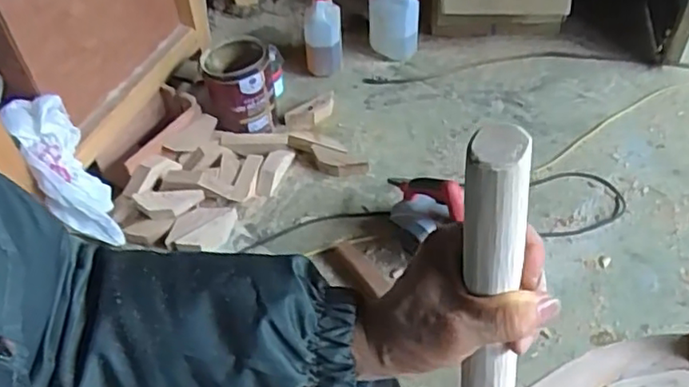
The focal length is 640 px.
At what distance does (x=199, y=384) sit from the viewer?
375 mm

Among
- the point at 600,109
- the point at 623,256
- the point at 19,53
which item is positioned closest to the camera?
the point at 19,53

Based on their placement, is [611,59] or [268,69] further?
[611,59]

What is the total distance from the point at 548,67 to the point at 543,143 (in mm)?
319

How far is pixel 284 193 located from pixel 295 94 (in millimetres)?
394

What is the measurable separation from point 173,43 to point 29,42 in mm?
455

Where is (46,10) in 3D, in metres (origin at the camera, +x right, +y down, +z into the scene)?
(-0.595, -0.365, 1.269)

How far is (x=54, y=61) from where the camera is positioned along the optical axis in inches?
51.78

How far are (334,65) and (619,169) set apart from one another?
79.9cm

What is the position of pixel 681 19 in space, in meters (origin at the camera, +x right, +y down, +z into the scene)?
(0.975, -0.503, 1.839)

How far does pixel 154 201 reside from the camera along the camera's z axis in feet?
4.70

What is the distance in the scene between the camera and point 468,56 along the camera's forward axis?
6.204 feet

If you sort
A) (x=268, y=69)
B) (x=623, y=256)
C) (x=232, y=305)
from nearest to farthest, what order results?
1. (x=232, y=305)
2. (x=623, y=256)
3. (x=268, y=69)

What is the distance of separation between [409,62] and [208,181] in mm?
740

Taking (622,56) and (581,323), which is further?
(622,56)

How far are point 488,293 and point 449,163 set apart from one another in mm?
1272

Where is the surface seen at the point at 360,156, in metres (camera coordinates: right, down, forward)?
(0.038, -0.092, 1.570)

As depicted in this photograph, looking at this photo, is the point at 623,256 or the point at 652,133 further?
the point at 652,133

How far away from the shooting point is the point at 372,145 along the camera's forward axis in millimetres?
1590

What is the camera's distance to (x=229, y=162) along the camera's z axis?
1.56 metres

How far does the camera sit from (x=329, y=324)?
15.10 inches

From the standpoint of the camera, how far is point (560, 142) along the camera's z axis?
5.457 ft

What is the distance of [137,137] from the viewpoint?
5.264ft
